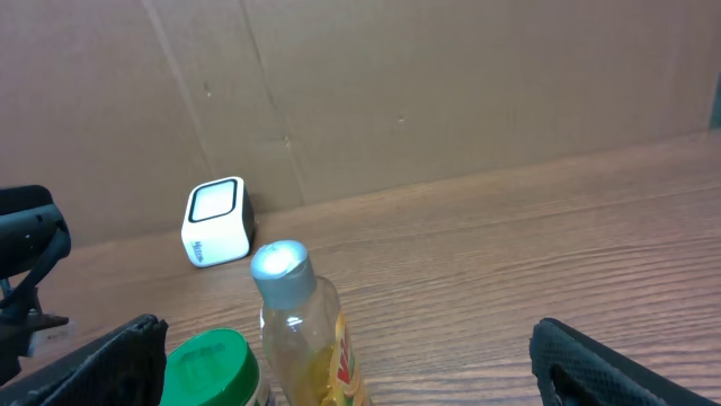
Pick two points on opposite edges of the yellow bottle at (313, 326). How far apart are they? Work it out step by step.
True size: about 4.6 cm
Opposite edges: (262, 342), (343, 317)
Size in pixels = sqrt((343 - 262)^2 + (342 - 317)^2) = 85 px
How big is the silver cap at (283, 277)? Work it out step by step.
True size: about 3.5 cm
Opposite edges: (273, 242), (293, 307)
Size in pixels = sqrt((293 - 273)^2 + (307 - 242)^2) = 68 px
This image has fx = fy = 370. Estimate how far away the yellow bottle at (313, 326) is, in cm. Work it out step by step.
Distance = focal length * true size / size in pixels = 370 * 4.6 / 85 = 20.0 cm
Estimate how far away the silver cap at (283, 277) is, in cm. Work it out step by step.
Distance = focal length * true size / size in pixels = 370 * 3.5 / 68 = 19.0 cm
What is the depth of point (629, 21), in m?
0.504
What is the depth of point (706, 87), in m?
0.535
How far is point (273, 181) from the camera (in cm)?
64.8
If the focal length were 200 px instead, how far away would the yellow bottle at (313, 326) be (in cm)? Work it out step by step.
Distance = focal length * true size / size in pixels = 200 * 4.6 / 85 = 10.8 cm
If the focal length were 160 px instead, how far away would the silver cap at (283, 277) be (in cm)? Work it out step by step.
Distance = focal length * true size / size in pixels = 160 * 3.5 / 68 = 8.2 cm
